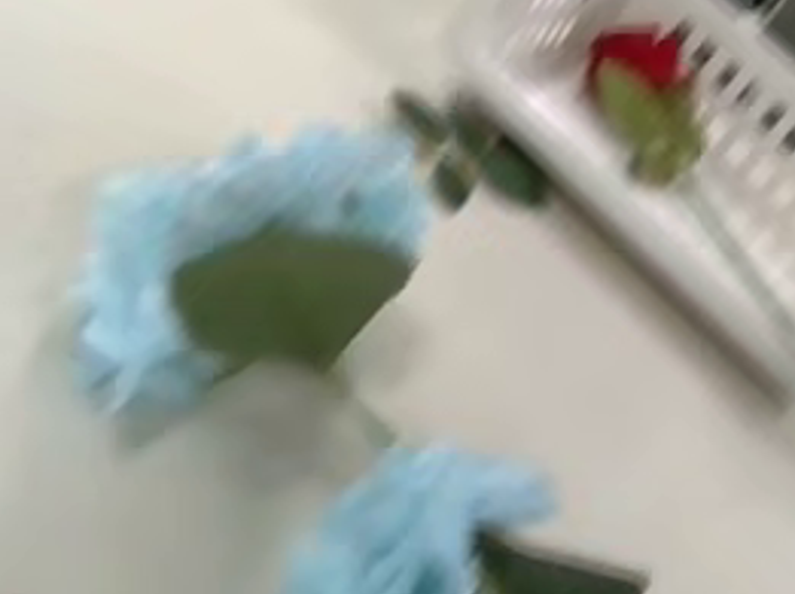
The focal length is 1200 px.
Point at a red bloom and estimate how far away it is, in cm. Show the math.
Location: (662, 59)
Endpoints: (589, 59), (683, 59)
Size in the image = 683 - 589 = 94 px
Actual size ≈ 7.3 cm
Depth = focal length × actual size / size in the image = 1200 × 7.3 / 94 = 93.2 cm
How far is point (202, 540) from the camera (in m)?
0.422
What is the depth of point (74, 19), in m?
0.614
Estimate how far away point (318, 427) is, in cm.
49.8
